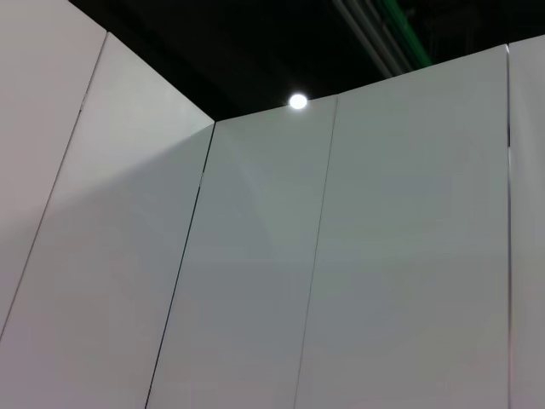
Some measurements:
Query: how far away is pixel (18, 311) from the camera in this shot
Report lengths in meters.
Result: 0.978
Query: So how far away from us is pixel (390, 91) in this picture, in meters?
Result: 1.171
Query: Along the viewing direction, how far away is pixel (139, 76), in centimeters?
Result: 128.6
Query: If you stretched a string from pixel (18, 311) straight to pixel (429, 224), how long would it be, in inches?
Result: 31.0
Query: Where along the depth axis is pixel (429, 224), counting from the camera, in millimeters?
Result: 979
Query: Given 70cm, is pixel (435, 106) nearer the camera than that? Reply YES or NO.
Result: NO.
